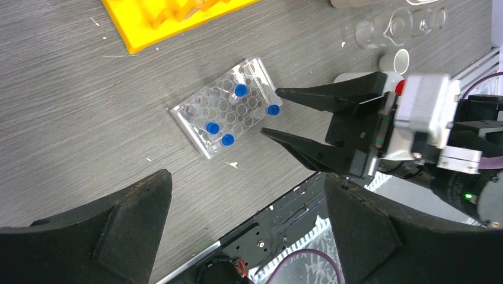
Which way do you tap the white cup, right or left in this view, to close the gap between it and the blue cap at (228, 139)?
Left.
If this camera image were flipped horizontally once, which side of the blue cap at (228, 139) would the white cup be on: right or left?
Left.
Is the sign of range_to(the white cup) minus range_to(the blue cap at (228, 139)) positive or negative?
Positive.
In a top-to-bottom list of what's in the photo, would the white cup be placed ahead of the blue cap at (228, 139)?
Yes.
